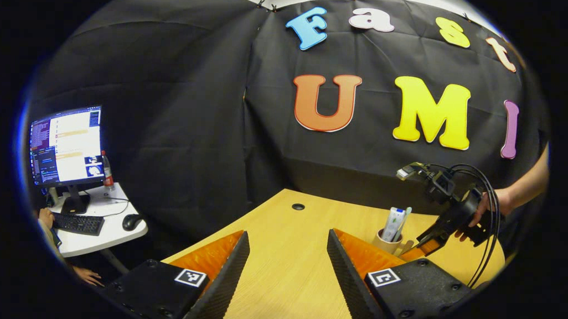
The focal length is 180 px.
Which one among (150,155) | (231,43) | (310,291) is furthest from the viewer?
(231,43)

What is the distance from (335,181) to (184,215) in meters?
0.740

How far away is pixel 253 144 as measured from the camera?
2.814 feet

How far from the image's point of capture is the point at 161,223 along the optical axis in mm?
669

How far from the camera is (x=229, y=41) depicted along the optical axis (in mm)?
661

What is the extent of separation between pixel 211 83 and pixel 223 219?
77.4 cm

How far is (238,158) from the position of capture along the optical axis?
85.8 cm

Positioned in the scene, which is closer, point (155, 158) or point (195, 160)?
point (155, 158)

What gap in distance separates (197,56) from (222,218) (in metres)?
0.920

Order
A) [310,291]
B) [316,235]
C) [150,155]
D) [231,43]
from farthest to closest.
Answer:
[231,43] > [150,155] > [316,235] > [310,291]

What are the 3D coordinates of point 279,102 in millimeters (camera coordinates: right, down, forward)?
(-23, -295, 769)

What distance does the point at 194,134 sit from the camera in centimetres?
69.5

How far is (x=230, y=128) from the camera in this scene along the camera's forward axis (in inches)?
31.48

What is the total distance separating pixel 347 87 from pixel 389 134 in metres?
0.278

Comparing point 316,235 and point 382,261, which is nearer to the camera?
point 382,261

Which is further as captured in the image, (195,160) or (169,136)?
(195,160)

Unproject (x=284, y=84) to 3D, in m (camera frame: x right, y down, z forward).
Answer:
(-0.002, -0.397, 0.756)

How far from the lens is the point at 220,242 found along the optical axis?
117 mm

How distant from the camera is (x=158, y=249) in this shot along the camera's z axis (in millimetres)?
664

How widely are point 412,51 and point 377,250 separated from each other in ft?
2.733

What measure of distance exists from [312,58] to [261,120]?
16.40 inches

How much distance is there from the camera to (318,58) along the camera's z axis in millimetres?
674

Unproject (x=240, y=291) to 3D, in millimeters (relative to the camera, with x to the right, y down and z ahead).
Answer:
(-98, 320, 269)
